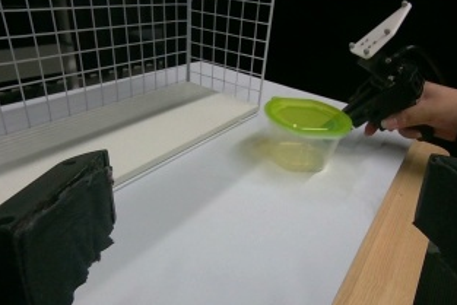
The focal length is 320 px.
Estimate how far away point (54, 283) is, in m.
0.065
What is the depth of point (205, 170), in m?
0.367
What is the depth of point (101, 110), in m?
0.442
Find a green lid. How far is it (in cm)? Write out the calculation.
Location: (304, 116)
Edges: (265, 111), (351, 123)
Size in the image = sqrt((351 - 265)^2 + (123 - 111)^2) = 87 px
True size: about 10.4 cm
Distance = focal length * true size / size in the image = 320 * 10.4 / 87 = 38.3 cm
